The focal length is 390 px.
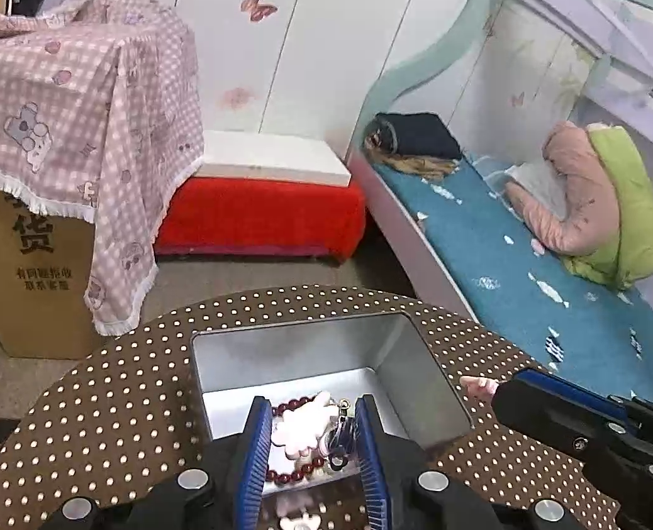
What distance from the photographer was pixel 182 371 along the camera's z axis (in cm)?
25.2

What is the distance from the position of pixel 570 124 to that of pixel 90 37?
5.432ft

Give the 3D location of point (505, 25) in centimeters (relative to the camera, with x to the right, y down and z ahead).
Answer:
(77.7, -107.4, 134.1)

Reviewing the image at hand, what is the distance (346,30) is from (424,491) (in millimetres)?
1514

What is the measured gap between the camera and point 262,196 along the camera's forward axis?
1230mm

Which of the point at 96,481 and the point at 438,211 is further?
the point at 438,211

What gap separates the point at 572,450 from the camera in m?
0.101

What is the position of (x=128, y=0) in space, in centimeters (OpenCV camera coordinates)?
(-55.6, -78.9, 82.7)

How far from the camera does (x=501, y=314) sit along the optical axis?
91.4cm

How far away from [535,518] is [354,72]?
155.9cm

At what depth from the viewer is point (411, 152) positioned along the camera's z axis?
1371 millimetres

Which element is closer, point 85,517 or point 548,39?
point 85,517

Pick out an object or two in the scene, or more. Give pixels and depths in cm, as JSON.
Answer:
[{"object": "tin", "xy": [290, 351], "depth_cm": 24.2}]

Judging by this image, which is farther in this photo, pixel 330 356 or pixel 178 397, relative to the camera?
pixel 330 356

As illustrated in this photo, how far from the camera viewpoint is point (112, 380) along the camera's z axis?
22.8 centimetres

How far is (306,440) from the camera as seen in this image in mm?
121

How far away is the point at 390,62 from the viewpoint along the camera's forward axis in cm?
139.2

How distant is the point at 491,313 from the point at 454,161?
76.8 centimetres
